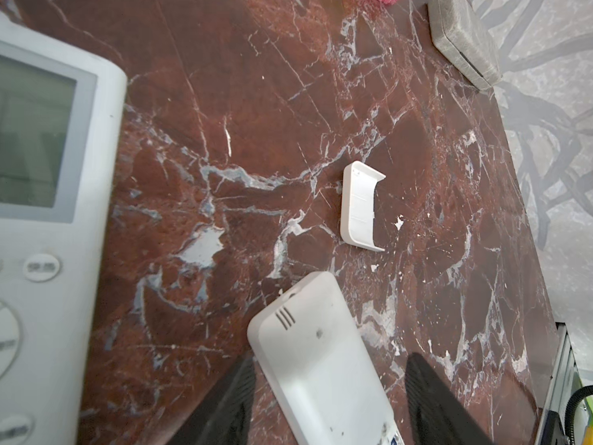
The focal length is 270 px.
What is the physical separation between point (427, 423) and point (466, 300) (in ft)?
0.80

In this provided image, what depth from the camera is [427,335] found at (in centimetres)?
21.8

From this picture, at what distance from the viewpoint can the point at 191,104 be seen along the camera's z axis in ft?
0.45

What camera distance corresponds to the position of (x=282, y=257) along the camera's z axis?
153mm

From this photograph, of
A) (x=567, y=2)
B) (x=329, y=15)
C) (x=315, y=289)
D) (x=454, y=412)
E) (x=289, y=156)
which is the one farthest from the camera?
(x=567, y=2)

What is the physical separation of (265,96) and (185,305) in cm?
11.4

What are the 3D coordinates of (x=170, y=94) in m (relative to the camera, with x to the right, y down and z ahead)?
(-0.058, -0.056, 0.134)

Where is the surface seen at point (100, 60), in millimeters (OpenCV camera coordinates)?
(-69, -55, 105)

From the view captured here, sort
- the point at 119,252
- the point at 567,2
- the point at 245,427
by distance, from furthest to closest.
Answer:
the point at 567,2, the point at 119,252, the point at 245,427

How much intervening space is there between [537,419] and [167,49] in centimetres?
53.6

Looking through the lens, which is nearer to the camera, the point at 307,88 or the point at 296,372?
the point at 296,372

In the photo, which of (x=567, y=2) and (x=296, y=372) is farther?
(x=567, y=2)

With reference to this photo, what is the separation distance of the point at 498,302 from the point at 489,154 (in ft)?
0.69

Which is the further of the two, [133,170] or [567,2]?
[567,2]

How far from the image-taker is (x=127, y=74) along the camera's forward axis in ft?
0.41

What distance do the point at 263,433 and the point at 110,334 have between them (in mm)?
80

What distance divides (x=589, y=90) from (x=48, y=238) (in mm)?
676

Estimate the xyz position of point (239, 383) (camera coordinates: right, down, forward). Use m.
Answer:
(-0.016, 0.044, 0.083)

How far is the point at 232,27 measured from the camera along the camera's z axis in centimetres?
15.8

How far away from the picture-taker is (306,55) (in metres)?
0.19

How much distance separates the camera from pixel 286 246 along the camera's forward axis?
15.6 centimetres

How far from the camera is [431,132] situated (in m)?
0.28

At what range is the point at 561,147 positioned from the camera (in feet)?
1.41
